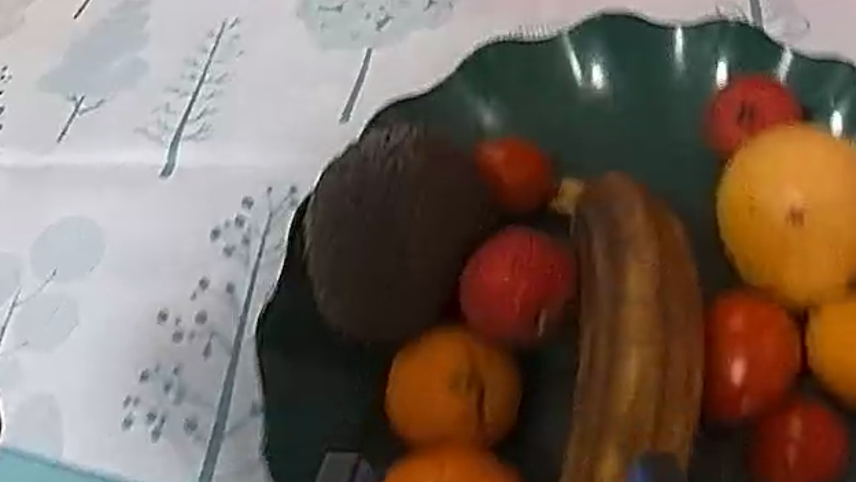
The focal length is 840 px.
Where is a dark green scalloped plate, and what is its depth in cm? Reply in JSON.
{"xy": [613, 91], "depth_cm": 30.6}
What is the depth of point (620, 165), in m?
0.299
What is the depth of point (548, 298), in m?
0.233
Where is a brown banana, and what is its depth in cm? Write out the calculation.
Pixel: (635, 394)
Endpoints: (572, 416), (694, 428)
Apparent size = √((694 - 572)² + (428 - 416)²) = 123 px
Real size ≈ 3.2 cm
Depth = focal length × real size / apparent size = 840 × 3.2 / 123 = 21.9 cm
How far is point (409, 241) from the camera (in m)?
0.240
